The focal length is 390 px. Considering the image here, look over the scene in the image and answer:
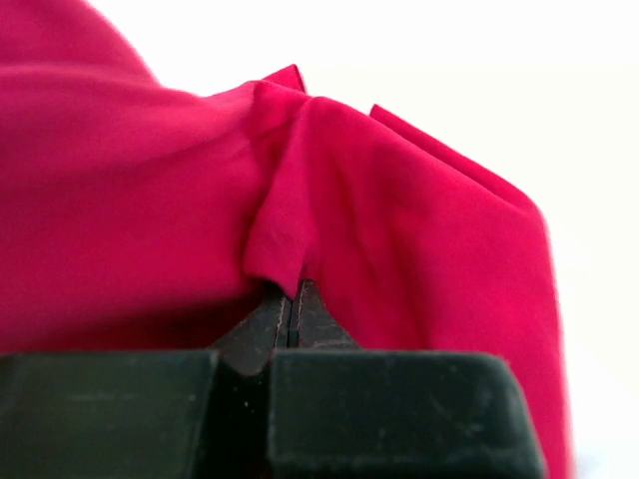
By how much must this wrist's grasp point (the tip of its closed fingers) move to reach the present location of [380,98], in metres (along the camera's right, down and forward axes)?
(0.035, -0.079, 0.019)

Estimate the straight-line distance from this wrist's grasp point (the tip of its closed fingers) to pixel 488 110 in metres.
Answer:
0.103

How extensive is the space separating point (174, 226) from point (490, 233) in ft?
0.355

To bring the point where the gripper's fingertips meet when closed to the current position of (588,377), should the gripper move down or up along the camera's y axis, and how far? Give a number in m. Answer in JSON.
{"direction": "down", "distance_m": 0.037}

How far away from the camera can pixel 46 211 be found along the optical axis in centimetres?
12.1

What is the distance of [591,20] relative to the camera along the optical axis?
139 millimetres

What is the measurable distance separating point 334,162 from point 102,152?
80 millimetres

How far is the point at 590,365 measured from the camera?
6.01 inches

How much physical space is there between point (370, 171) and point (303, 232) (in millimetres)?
34

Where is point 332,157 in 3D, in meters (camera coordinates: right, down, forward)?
(0.008, -0.032, 0.148)

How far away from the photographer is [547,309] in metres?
0.131

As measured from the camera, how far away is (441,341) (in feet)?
0.418

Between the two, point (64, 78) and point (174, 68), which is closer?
point (64, 78)

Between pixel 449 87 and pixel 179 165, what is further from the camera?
pixel 449 87

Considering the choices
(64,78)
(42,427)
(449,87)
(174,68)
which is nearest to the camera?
(42,427)

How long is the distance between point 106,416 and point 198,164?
0.119 m

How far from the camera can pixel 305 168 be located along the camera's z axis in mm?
148

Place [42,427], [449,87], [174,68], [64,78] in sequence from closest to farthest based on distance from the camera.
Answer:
[42,427] < [64,78] < [449,87] < [174,68]

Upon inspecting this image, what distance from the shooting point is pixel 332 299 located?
13.9 cm

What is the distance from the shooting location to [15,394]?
0.107 feet

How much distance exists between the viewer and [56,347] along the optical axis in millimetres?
114

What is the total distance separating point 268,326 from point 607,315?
13.5 centimetres

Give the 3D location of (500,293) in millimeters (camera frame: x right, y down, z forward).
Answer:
(63, 17, 130)

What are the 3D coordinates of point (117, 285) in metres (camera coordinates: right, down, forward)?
(-0.060, 0.013, 0.119)

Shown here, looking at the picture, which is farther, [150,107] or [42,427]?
[150,107]

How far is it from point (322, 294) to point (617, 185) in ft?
0.379

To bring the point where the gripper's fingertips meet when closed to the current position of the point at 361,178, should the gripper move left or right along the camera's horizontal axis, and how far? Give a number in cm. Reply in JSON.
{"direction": "right", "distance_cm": 2.4}
